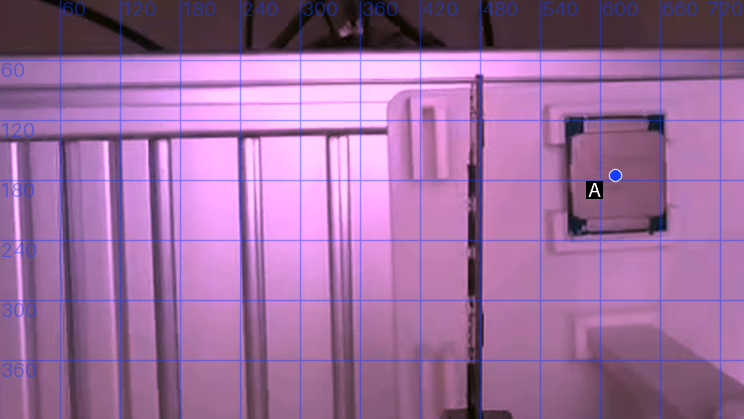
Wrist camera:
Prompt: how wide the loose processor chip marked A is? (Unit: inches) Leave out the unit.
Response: 1.7

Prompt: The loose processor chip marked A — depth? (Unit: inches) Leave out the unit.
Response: 11.7

